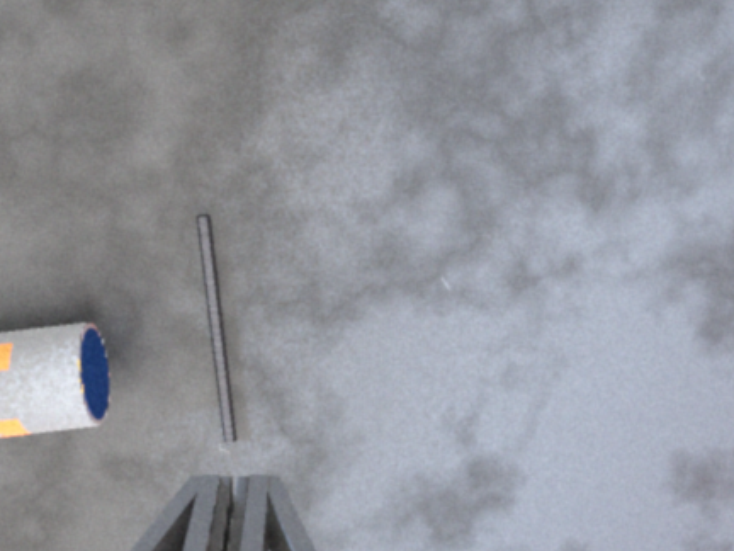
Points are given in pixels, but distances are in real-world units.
Straight-line distance, pixel (566, 436) to pixel (656, 368): 31 millimetres.
Measured from the camera, pixel (709, 278) is 217 millimetres away.
The camera depth at pixel (84, 264) is 199 millimetres.
Pixel (423, 402) is at a depth of 222 millimetres.
